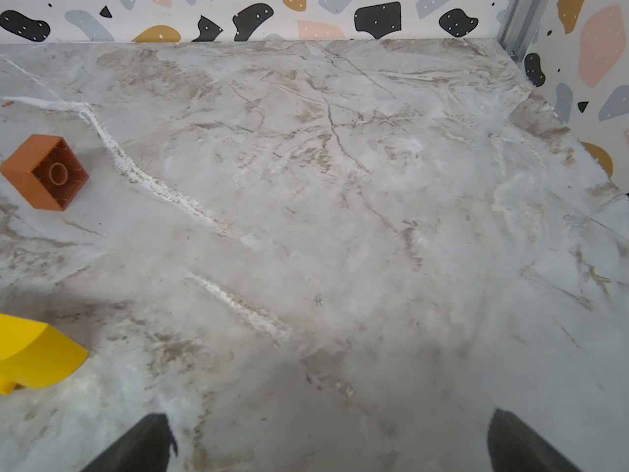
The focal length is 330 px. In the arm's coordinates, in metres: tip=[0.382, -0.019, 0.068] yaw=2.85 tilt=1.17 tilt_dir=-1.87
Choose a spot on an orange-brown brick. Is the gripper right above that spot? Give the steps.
Orange-brown brick: pixel (44, 173)
Going straight down, the gripper lands at: (329, 464)
Error right in the picture ~ -0.176 m
Error up in the picture ~ 0.134 m
Picture right, in the arm's axes = (cos(yaw), sin(yaw)) = (cos(2.85), sin(2.85)) = (-0.958, 0.287)
Picture up, in the arm's axes = (-sin(yaw), cos(yaw)) = (-0.287, -0.958)
Move = error right * picture right + error up * picture up = -0.176 * (-0.958, 0.287) + 0.134 * (-0.287, -0.958) = (0.130, -0.179) m
Goal = tip + move = (0.382, -0.019) + (0.130, -0.179) = (0.512, -0.198) m
Distance to move = sqrt(0.130**2 + (-0.179)**2) = 0.221 m
Lined up (within 0.02 m)? 0.221 >= 0.02, so no
